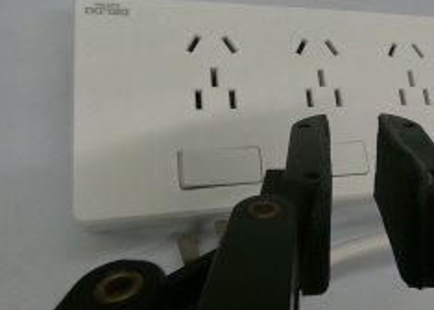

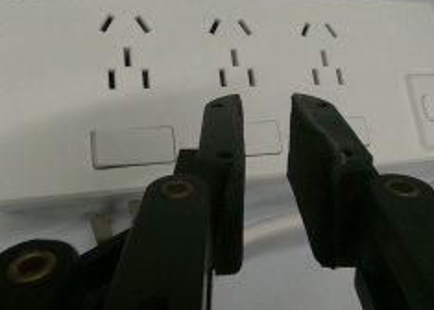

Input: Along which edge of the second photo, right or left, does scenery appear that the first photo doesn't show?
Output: Right.
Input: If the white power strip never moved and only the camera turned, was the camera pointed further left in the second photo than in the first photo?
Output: No.
